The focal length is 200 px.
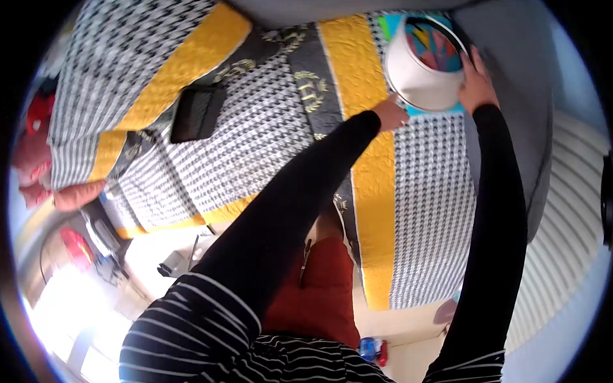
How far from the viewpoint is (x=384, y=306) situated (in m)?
0.892

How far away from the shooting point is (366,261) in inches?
29.86

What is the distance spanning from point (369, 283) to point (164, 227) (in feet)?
3.468

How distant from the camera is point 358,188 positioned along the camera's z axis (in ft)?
2.036

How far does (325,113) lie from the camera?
1.750 feet

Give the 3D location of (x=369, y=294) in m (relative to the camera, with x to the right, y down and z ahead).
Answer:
(0.319, 0.518, 0.877)

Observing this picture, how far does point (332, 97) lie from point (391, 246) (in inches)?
22.26

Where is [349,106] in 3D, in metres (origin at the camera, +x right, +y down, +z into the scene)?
(0.116, -0.236, 0.507)

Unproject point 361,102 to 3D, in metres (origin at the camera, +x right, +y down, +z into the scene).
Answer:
(0.149, -0.248, 0.498)

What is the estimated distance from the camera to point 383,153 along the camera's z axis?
1.824 feet

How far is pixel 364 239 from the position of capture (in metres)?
0.709

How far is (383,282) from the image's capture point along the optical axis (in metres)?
0.798

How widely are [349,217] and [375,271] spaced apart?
0.308m

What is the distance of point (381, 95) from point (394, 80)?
7.4 centimetres

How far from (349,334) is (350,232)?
369 millimetres

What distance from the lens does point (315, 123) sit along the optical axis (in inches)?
22.21

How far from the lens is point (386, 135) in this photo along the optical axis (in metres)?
0.527
